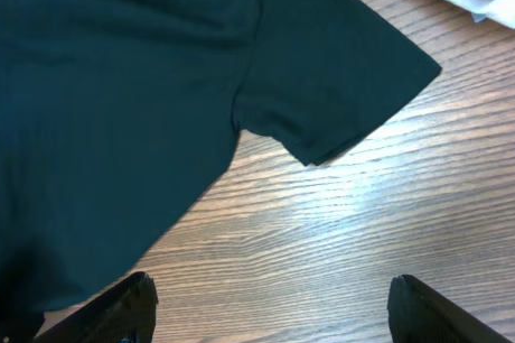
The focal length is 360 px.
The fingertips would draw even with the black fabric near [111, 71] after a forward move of 33.5 cm.
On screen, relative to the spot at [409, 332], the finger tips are higher.
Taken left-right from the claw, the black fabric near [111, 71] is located 18.0 cm left.
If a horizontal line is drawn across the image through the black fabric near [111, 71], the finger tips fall below it.
